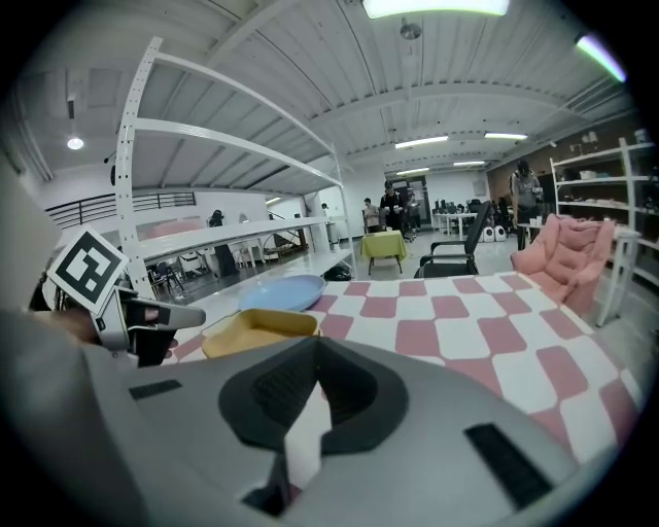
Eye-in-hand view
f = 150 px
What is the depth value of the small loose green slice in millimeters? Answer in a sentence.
I'd need a view that shows the small loose green slice, and this one doesn't.

Any yellow rectangular container in view? Yes or no?
yes

